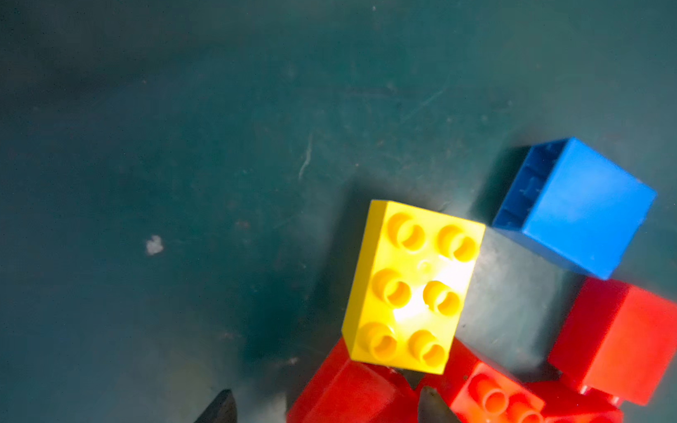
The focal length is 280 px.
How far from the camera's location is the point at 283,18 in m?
0.090

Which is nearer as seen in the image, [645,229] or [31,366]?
[31,366]

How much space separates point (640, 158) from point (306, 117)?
0.129 m

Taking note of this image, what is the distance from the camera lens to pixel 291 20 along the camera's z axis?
9.1 centimetres

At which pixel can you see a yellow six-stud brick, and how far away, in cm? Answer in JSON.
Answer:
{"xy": [412, 286], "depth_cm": 8.4}

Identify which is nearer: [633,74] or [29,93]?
[29,93]

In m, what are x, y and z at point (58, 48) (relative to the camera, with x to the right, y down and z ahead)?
(-0.085, -0.046, 0.082)

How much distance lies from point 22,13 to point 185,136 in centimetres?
5.4

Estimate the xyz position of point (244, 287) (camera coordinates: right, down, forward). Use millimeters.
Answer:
(-34, 26, 98)

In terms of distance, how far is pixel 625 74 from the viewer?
0.355 feet

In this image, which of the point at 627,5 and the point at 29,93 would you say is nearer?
the point at 29,93

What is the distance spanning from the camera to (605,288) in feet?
0.356

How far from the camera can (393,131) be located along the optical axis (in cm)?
9.9

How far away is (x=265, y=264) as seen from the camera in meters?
0.098

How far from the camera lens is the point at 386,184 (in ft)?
0.331

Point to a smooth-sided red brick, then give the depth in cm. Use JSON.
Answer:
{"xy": [341, 409], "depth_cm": 8.8}

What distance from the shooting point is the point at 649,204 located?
98 mm

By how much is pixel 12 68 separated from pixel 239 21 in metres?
0.069

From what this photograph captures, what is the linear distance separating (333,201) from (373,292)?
33 millimetres
